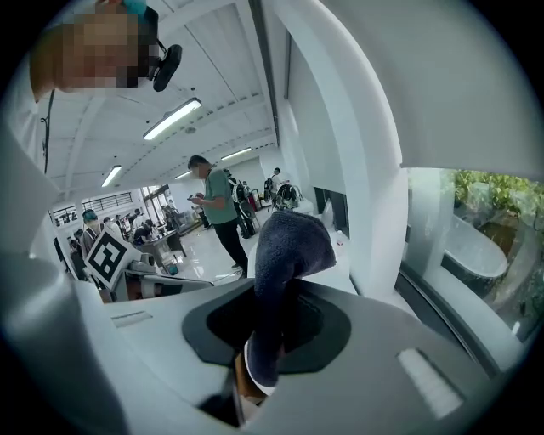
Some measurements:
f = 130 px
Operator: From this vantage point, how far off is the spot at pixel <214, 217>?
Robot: 136.5 cm
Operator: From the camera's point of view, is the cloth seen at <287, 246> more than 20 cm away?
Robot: no
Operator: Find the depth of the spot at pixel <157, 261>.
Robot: 221.4 cm
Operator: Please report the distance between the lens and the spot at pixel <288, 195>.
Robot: 194.4 cm
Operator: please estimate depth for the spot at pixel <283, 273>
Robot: 8.4 cm
